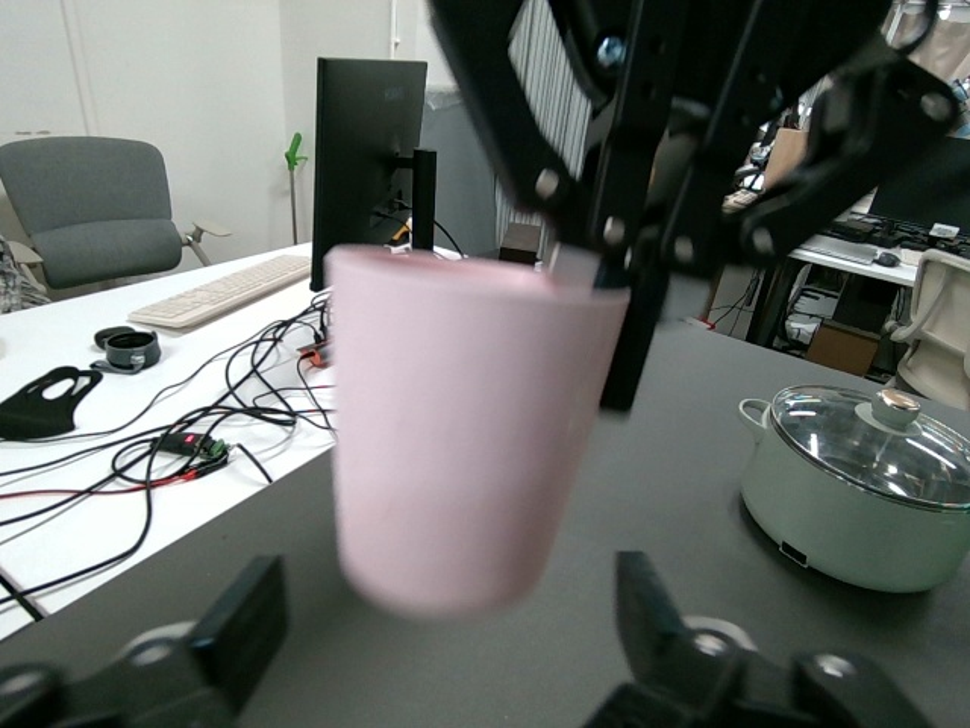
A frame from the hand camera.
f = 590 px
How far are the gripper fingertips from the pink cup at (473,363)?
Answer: 73 millimetres
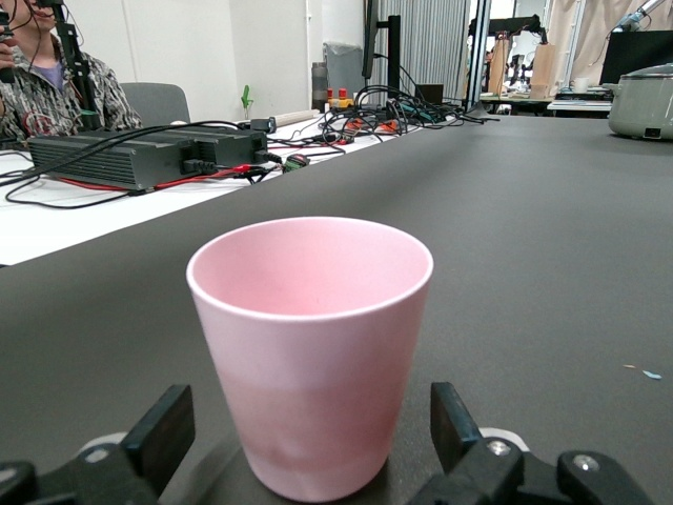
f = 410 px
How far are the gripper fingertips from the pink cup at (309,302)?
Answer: 44 millimetres
